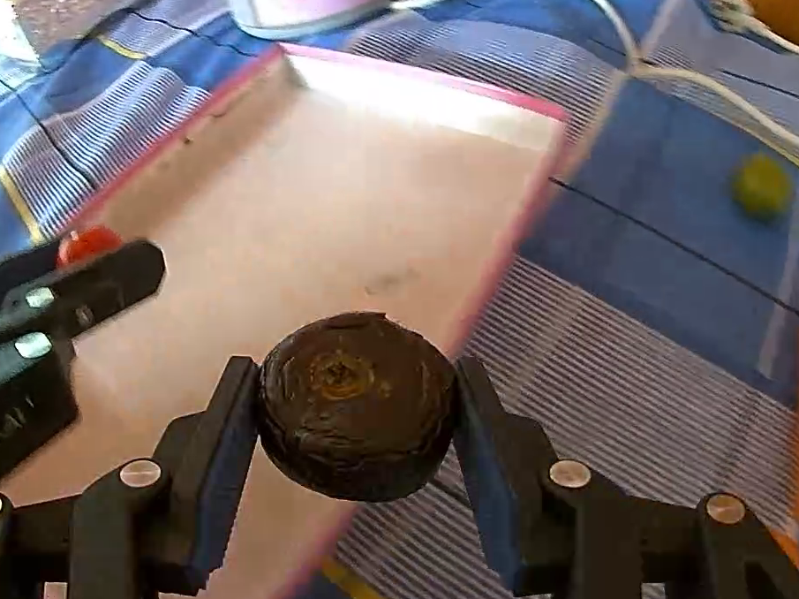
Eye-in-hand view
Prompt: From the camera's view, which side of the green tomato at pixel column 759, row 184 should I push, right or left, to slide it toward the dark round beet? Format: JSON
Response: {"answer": "right"}

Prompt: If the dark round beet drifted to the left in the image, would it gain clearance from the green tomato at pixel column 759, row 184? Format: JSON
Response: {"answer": "yes"}

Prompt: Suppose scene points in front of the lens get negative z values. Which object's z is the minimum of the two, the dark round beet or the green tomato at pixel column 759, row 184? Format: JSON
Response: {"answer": "the green tomato"}

